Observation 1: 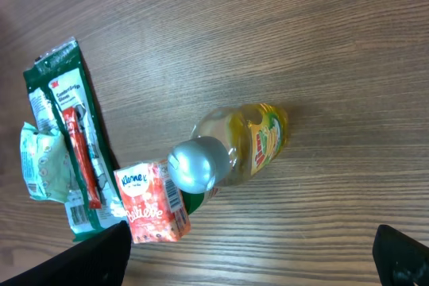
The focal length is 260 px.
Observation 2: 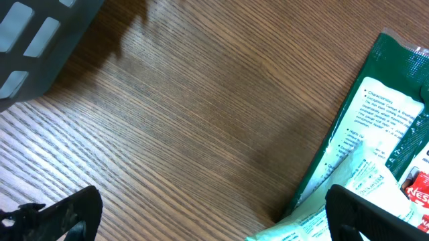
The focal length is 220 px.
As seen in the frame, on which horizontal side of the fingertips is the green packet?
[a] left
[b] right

[b]

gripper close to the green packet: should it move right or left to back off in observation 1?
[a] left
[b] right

[b]

